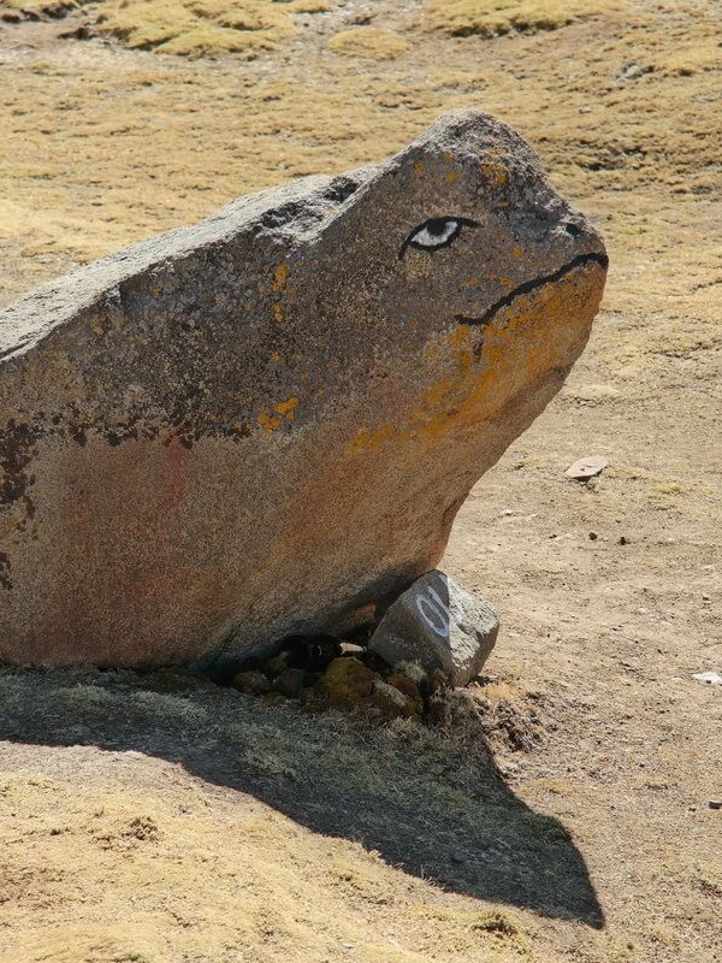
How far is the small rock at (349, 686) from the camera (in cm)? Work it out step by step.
Endpoints: (314, 686), (373, 686)
Real size ≈ 24.5 cm
Apparent size = 373 - 314 = 59 px
Focal length ≈ 1440 px
Distance = focal length · real size / apparent size = 1440 · 24.5 / 59 = 598.0 cm
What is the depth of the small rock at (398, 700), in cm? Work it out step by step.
Endpoints: (372, 683), (419, 710)
Real size ≈ 22.2 cm
Apparent size = √((419 - 372)² + (710 - 683)²) = 54 px
Distance = focal length · real size / apparent size = 1440 · 22.2 / 54 = 592.0 cm
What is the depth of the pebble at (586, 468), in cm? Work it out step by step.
Endpoints: (566, 476), (607, 460)
Real size ≈ 29.8 cm
Apparent size = √((607 - 566)² + (476 - 460)²) = 44 px
Distance = focal length · real size / apparent size = 1440 · 29.8 / 44 = 975.3 cm
